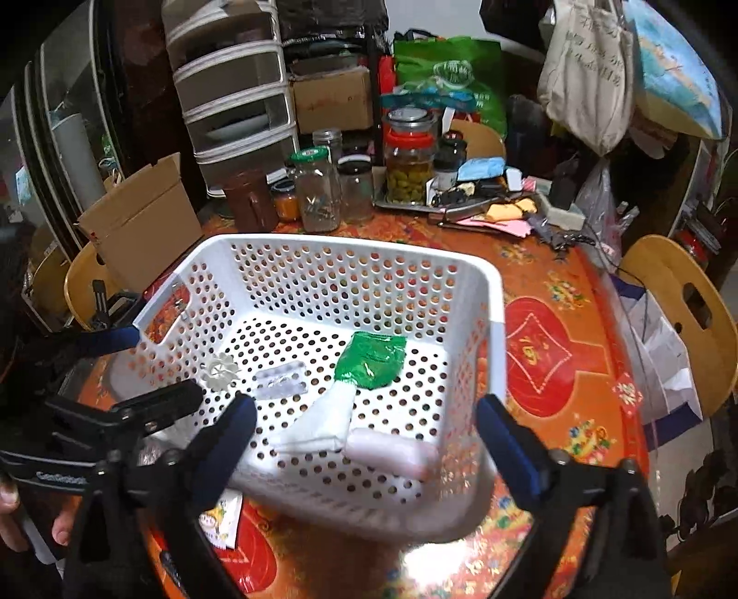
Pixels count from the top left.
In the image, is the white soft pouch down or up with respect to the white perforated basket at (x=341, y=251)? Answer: Down
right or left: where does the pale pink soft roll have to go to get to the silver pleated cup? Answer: Left
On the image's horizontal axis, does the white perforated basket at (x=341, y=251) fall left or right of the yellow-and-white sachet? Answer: Right
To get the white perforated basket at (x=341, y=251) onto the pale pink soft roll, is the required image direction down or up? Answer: Down
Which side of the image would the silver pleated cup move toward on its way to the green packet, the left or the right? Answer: Right
